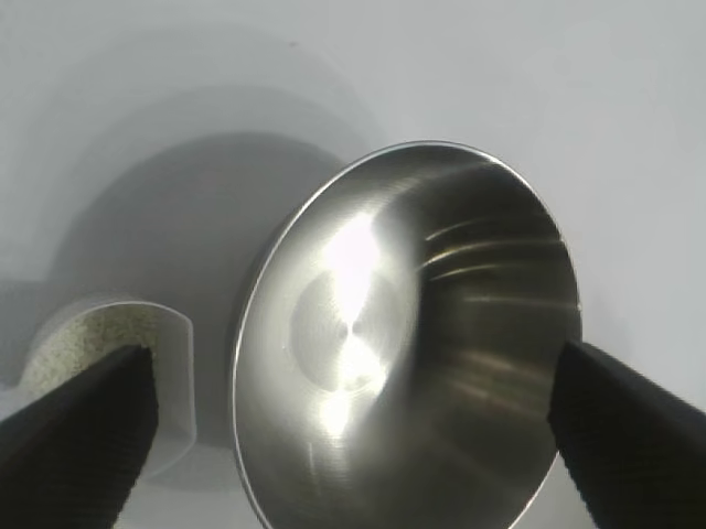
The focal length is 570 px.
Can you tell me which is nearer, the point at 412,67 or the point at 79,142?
the point at 79,142

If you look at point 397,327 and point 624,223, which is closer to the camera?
point 397,327

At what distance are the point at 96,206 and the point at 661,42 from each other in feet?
1.63

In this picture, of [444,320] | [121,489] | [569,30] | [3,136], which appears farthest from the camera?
[569,30]

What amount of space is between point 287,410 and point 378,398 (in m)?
0.06

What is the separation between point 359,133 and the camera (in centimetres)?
36.4

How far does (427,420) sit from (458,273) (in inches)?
3.61

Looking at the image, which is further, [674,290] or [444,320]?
[674,290]

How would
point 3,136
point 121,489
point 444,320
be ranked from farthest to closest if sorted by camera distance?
point 444,320 > point 3,136 > point 121,489

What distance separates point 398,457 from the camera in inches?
13.32

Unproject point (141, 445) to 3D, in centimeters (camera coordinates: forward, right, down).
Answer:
(11.6, -4.4, 4.0)

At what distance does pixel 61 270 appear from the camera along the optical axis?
27.8cm

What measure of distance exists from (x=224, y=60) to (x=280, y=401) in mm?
198

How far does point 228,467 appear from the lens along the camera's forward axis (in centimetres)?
32.8

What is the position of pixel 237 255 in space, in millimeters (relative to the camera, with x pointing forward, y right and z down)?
(325, -70, 3)

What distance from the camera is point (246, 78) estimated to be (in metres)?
0.33

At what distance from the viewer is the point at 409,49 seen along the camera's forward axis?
38.2 centimetres

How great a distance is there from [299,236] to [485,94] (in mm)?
185

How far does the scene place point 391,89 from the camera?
1.232 ft

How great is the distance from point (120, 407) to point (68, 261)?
200mm

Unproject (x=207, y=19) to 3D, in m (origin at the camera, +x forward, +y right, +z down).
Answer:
(0.314, -0.083, -0.126)

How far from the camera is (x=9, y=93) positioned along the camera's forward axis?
0.27m

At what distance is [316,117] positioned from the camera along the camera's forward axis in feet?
1.14
